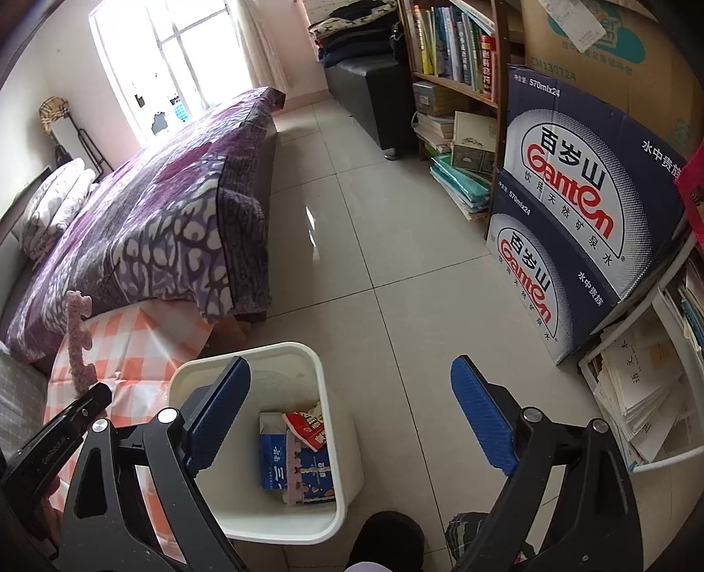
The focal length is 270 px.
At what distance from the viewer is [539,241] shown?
1.346ft

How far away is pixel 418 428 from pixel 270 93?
1629 millimetres

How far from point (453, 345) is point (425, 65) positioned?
0.805 metres

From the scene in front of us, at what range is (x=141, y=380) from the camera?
313mm

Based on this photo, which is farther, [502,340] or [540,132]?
[502,340]

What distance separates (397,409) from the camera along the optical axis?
474 millimetres

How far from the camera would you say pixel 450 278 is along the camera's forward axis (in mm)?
624

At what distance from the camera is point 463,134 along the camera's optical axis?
54.7 cm

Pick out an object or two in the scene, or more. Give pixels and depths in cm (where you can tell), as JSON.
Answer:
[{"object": "blue-and-white carton", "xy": [273, 458], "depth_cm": 38.9}, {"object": "bin", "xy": [352, 462]}, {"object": "red wrapper", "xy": [308, 429], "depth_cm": 40.1}]

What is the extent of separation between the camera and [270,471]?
0.375 meters

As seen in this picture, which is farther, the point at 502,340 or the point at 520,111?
the point at 502,340

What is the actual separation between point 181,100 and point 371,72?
2040mm

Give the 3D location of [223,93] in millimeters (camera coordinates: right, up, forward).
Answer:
(-1117, 1684, 1701)

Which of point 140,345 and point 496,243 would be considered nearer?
point 140,345

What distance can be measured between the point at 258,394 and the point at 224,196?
342 mm

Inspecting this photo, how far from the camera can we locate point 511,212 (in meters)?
0.478

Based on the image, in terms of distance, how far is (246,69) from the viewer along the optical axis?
58.97 inches

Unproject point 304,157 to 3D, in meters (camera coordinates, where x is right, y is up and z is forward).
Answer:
(-0.228, 0.624, 1.183)
